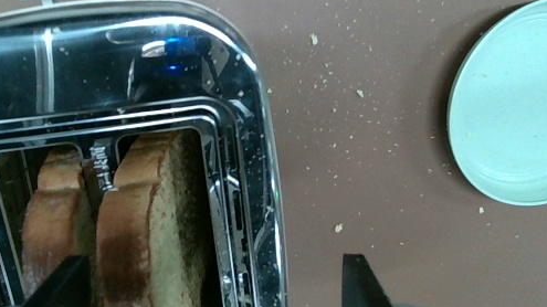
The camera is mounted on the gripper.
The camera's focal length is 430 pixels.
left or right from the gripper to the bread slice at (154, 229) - Left.
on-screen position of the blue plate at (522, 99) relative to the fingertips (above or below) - Above.
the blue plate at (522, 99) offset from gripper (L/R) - Right 27.3 cm.
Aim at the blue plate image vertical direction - Up.
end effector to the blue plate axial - 24.3 cm.
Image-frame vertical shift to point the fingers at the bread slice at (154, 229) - Up.
